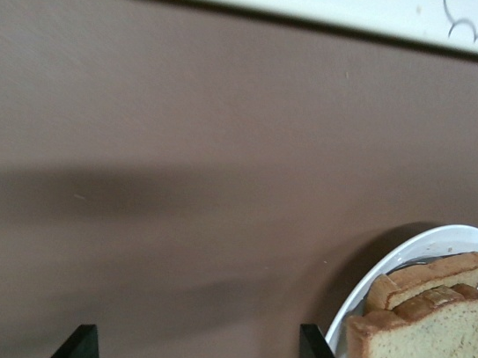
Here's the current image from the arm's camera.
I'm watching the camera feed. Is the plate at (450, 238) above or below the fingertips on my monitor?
The plate at (450, 238) appears above the fingertips in the picture.
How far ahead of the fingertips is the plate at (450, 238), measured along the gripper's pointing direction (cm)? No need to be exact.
Roughly 10 centimetres ahead of the tips.
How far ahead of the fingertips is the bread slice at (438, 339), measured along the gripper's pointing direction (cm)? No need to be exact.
Roughly 8 centimetres ahead of the tips.
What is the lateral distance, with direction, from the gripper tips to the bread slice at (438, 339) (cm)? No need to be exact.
Roughly 17 centimetres right.
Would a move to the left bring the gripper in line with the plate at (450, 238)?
No
